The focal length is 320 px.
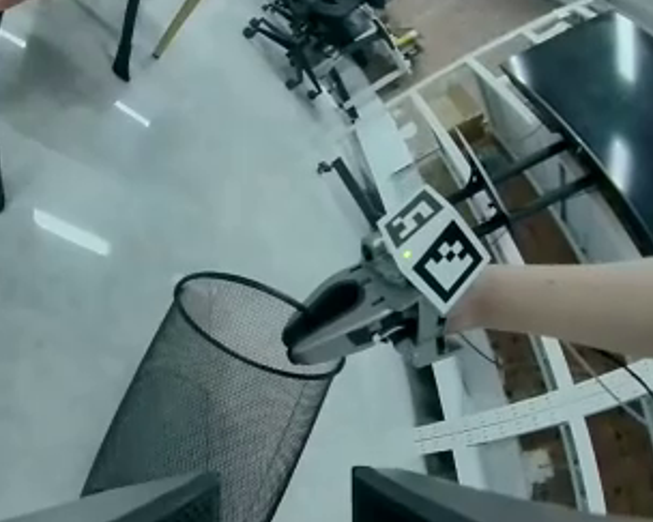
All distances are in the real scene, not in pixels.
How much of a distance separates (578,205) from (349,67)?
11.184 ft

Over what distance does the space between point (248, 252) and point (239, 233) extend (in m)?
0.05

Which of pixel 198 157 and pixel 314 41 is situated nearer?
pixel 198 157

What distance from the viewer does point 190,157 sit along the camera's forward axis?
736 mm

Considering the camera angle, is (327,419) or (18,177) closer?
(18,177)

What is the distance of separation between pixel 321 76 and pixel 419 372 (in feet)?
8.73

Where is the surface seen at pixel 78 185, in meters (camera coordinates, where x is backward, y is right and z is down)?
(-0.443, -0.397, -0.139)

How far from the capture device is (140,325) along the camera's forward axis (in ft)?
1.42

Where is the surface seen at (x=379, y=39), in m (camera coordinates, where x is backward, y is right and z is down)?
(-1.789, 0.328, -1.310)

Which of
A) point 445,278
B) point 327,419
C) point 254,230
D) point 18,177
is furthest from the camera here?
point 254,230

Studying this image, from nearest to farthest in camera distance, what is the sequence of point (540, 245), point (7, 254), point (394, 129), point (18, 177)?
point (7, 254), point (18, 177), point (540, 245), point (394, 129)

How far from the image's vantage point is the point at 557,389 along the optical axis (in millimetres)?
960

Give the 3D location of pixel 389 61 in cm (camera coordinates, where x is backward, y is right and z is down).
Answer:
(-348.7, 73.9, -226.5)

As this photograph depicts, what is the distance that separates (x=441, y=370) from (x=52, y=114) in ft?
4.76

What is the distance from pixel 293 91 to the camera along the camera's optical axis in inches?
76.10

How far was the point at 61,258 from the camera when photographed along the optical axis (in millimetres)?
369

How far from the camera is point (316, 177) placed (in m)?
1.48

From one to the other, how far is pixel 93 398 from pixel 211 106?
0.93 metres

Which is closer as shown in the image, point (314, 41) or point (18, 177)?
point (18, 177)

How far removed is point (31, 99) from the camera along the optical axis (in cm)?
41.9

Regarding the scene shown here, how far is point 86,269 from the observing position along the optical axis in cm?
39.7

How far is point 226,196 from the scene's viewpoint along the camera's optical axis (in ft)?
2.60

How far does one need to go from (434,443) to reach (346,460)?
1.857ft
